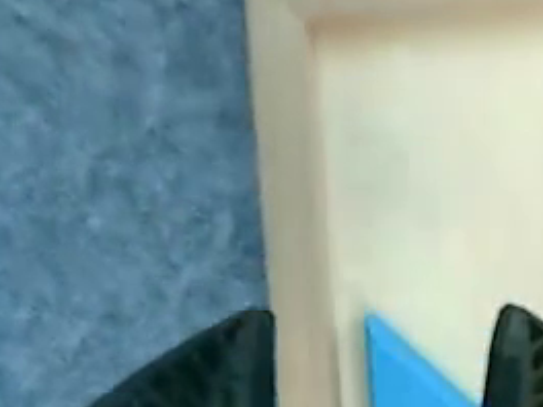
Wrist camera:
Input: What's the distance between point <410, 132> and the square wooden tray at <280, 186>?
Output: 2.4 centimeters
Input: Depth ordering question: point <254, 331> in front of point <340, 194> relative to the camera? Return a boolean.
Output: true
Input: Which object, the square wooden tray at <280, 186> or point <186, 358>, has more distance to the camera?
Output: the square wooden tray at <280, 186>
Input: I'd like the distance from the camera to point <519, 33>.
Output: 15.4 centimeters
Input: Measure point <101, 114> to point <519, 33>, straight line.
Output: 7.7 centimeters
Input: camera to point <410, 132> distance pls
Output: 16.0 centimeters
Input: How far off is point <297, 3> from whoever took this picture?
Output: 15.8 centimeters
